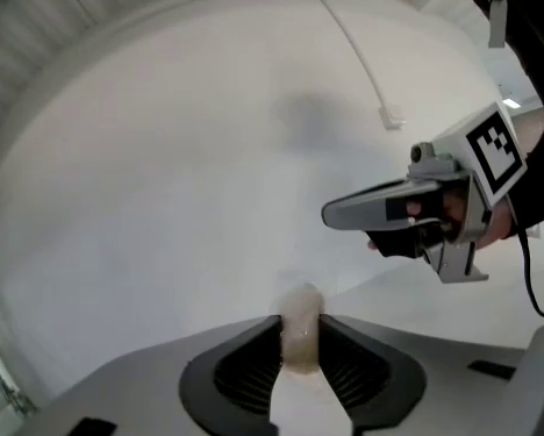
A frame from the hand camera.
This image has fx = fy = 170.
The estimated depth of the spot at pixel (183,322) from the camera is 539 mm.
The camera is separated from the spot at pixel (305,192) by 547 mm.
The estimated depth of the spot at pixel (243,142) from the camera is 543 mm.
The straight-line distance between the spot at pixel (243,142) and the spot at pixel (183,322) is 641 mm.
From where the picture was taken, the spot at pixel (142,192) is about 537 mm away.
